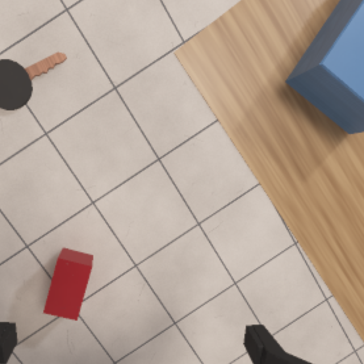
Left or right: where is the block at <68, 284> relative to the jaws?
left
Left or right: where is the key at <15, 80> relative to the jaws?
left
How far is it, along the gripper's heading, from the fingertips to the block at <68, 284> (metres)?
0.051 metres
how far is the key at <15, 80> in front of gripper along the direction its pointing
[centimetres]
8.9 centimetres
